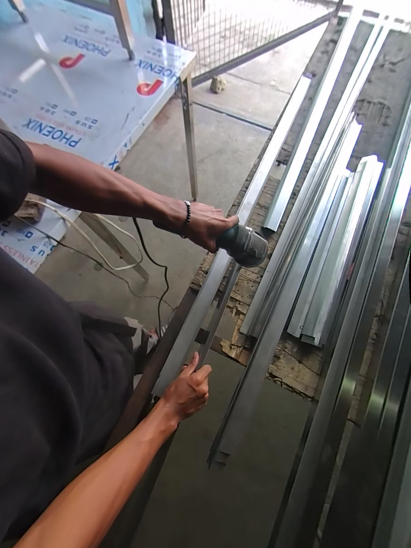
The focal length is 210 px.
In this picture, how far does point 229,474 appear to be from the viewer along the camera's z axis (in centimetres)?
108.5

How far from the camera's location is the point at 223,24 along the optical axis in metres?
1.758

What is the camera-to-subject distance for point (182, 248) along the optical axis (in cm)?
147.1

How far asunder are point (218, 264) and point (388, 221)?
52.6cm

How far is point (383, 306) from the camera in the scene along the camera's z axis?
0.539 m

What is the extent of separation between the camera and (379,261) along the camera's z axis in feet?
1.879

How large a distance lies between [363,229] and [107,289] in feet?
4.593

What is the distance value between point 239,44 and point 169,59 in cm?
184.1

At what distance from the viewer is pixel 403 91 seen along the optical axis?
0.773 m

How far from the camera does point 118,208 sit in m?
0.365

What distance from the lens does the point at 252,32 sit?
6.203ft

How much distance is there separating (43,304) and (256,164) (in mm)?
685

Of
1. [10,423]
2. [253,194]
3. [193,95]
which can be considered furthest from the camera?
[193,95]

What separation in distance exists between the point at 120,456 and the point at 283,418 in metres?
1.106

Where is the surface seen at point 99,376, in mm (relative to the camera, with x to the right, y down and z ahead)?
(-202, 195, 390)

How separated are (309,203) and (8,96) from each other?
1116 millimetres

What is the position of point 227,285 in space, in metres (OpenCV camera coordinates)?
(0.059, 0.031, 0.560)

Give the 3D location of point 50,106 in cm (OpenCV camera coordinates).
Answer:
(-53.3, -57.5, 73.0)

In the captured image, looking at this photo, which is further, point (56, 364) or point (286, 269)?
point (286, 269)

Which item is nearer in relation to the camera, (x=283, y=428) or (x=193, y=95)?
(x=283, y=428)

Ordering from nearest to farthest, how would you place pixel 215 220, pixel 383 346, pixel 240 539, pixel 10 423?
pixel 10 423 < pixel 215 220 < pixel 383 346 < pixel 240 539

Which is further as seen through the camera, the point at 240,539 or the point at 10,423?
the point at 240,539

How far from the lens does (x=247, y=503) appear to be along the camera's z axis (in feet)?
3.161
